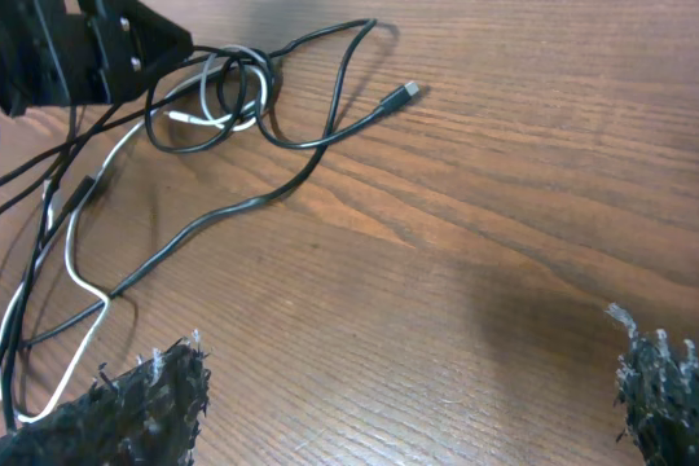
whats the distance gripper tips -> the small plug at (407,91)
No need to be exact. Spell it out.
Answer: twenty-two centimetres
